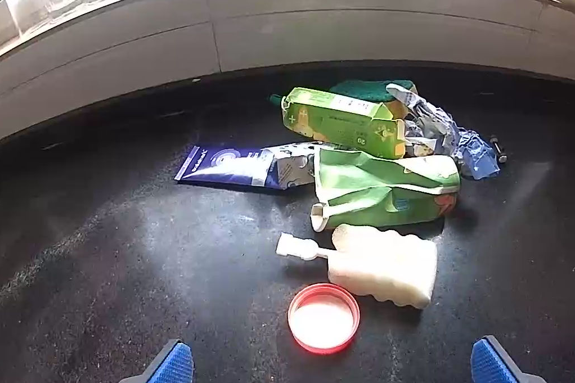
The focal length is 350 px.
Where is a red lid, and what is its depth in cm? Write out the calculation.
Pixel: (323, 318)
Edges: (287, 319), (360, 319)
Apparent size = 360 - 287 = 73 px
Physical size ~ 5.3 cm
Distance from the camera = focal length * physical size / apparent size = 350 * 5.3 / 73 = 25.4 cm
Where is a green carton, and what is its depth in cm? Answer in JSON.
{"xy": [343, 121], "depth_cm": 30.7}
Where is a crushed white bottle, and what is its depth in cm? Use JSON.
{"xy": [372, 266], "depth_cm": 24.8}
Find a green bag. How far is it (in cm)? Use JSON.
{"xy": [383, 193], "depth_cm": 27.1}
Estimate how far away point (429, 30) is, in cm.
37.3
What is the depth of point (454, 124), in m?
0.309
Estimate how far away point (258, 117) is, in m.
0.394
